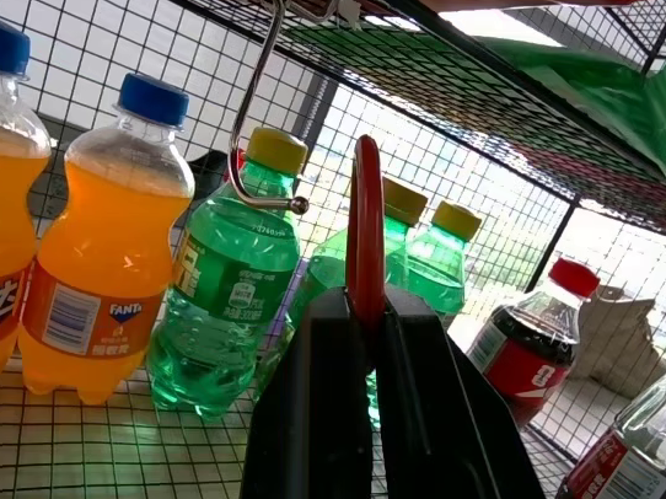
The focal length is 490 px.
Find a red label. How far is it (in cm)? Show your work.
Pixel: (75, 321)
Edges: (28, 302), (150, 330)
Apparent size = √((150 − 28)² + (330 − 302)²) = 125 px
Actual size ≈ 5.4 cm
Depth = focal length × actual size / apparent size = 490 × 5.4 / 125 = 21.2 cm
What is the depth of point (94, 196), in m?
0.212
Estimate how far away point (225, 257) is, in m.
0.232
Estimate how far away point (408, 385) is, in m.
0.067
